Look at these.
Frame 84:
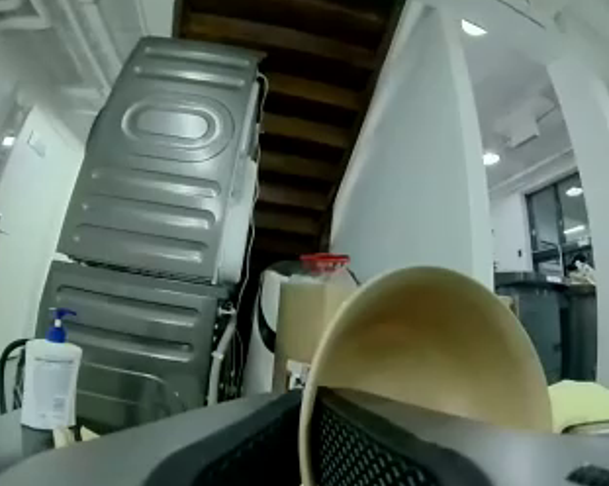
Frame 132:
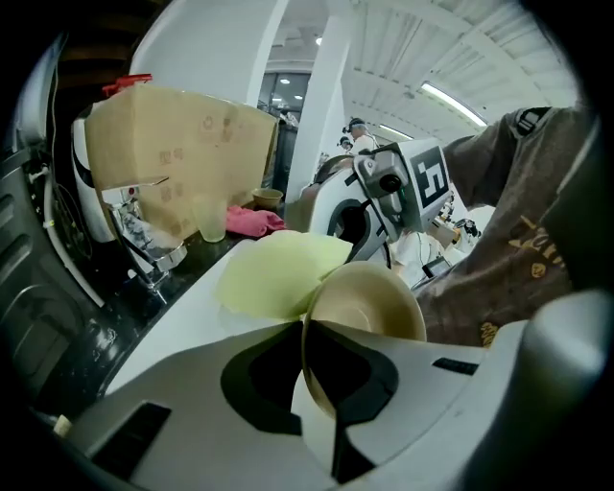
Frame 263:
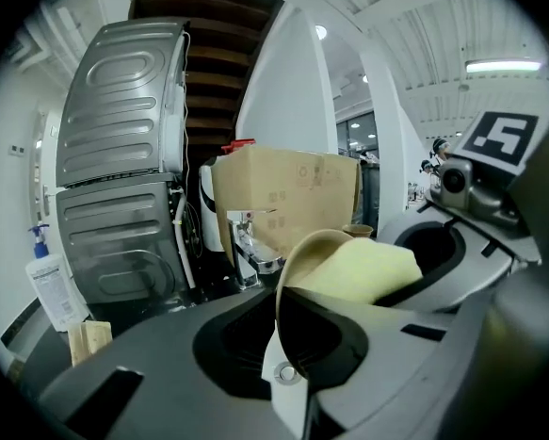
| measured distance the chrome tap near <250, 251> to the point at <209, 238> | 1.11 metres |
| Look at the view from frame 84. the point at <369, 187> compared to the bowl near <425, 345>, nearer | The bowl near <425, 345> |
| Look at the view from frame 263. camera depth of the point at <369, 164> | 1.27 metres |
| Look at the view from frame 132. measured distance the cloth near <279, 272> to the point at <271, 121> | 0.61 metres |
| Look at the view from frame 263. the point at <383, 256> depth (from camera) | 0.07 metres |
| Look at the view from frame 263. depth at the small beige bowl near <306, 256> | 0.13 metres |
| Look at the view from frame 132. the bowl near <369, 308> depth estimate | 0.14 metres |
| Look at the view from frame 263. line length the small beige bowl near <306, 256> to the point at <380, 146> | 1.56 metres |
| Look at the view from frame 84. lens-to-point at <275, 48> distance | 1.48 metres |
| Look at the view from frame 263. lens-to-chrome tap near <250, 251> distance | 0.22 metres |
